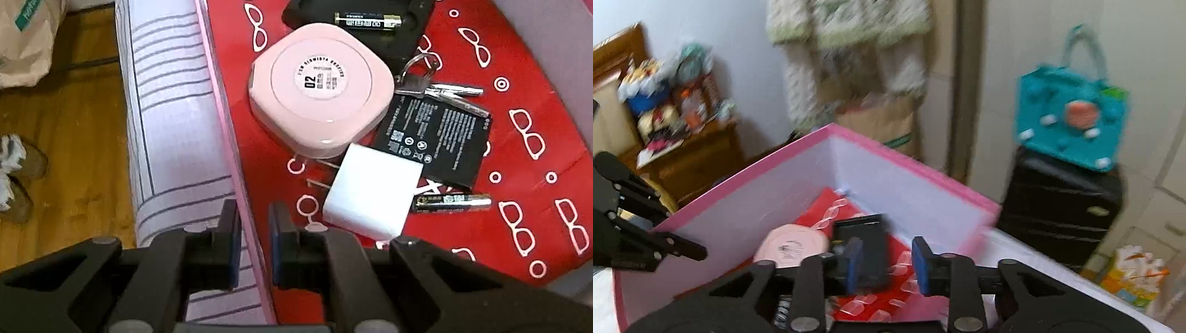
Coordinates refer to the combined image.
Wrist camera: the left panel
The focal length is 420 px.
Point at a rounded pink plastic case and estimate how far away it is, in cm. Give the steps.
Location: (321, 97)
Edges: (271, 46), (367, 133)
Size in pixels = sqrt((367 - 271)**2 + (133 - 46)**2) = 130 px
Real size ~ 7.4 cm
Depth = focal length * real size / size in pixels = 420 * 7.4 / 130 = 23.9 cm
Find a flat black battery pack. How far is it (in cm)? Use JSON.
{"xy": [437, 141], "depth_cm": 21.6}
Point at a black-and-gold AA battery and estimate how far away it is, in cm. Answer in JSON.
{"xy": [368, 21], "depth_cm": 25.3}
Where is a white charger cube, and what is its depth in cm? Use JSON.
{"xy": [371, 195], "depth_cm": 19.7}
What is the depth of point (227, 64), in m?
0.265
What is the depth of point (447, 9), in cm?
26.6
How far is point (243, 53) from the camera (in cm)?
26.8
